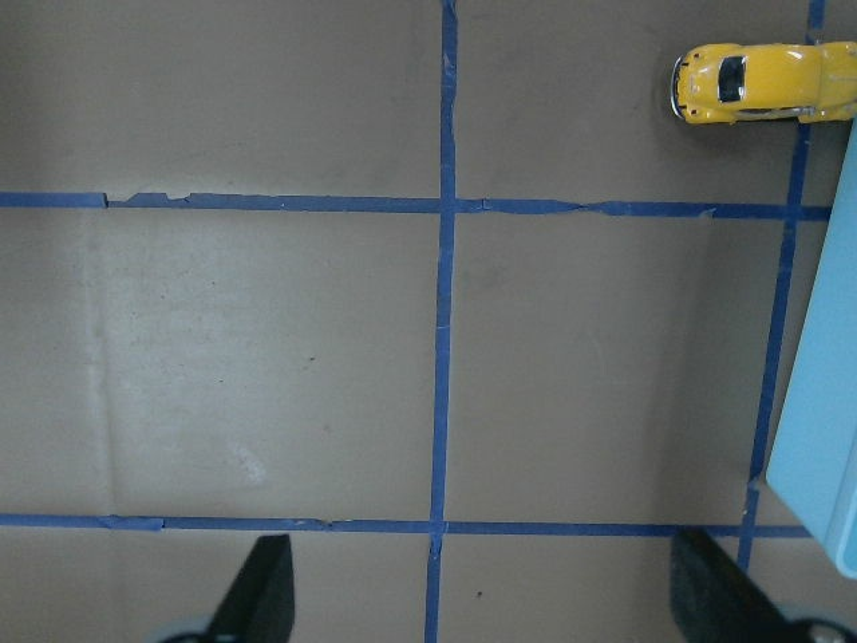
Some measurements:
In the image, the sideways direction toward the car for the gripper is right.
To be in the horizontal centre of the wrist-camera image, the pale blue bin at (820, 403) would need to be nudged to the left.
best vertical move in the frame to get away from the car: down
